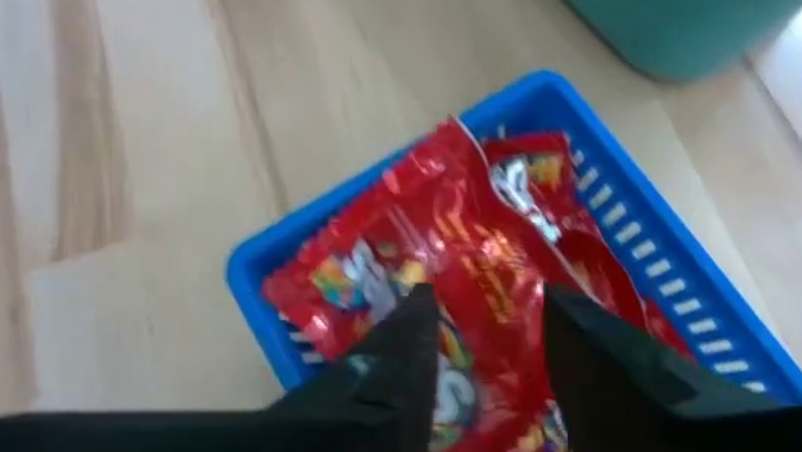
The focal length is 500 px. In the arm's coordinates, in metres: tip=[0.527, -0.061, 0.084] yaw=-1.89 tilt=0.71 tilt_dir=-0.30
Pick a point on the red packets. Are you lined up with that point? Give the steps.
Red packets: at (489, 284)
Spot straight below the gripper: (498, 320)
Offset right in the picture ≈ -0.002 m
Offset up in the picture ≈ 0.009 m
Picture right, in the arm's axes = (cos(yaw), sin(yaw)) = (cos(-1.89), sin(-1.89)) = (-0.314, -0.949)
Picture up, in the arm's axes = (-sin(yaw), cos(yaw)) = (0.949, -0.314)
Move = offset right × picture right + offset up × picture up = -0.002 × (-0.314, -0.949) + 0.009 × (0.949, -0.314) = (0.009, -0.001) m
Goal = tip + move = (0.527, -0.061) + (0.009, -0.001) = (0.536, -0.062) m
Distance to move = √(0.009² + (-0.001)²) = 0.009 m
Lined up (within 0.02 m)? 0.009 < 0.02, so yes
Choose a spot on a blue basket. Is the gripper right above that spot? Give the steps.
Blue basket: at (695, 313)
Spot straight below the gripper: (498, 320)
Offset right in the picture ≈ 0.060 m
Offset up in the picture ≈ 0.006 m
Picture right, in the arm's axes = (cos(yaw), sin(yaw)) = (cos(-1.89), sin(-1.89)) = (-0.314, -0.949)
Picture up, in the arm's axes = (-sin(yaw), cos(yaw)) = (0.949, -0.314)
Move = offset right × picture right + offset up × picture up = 0.060 × (-0.314, -0.949) + 0.006 × (0.949, -0.314) = (-0.013, -0.059) m
Goal = tip + move = (0.527, -0.061) + (-0.013, -0.059) = (0.514, -0.120) m
Distance to move = √((-0.013)² + (-0.059)²) = 0.060 m
Lined up (within 0.02 m)? 0.060 ≥ 0.02, so no
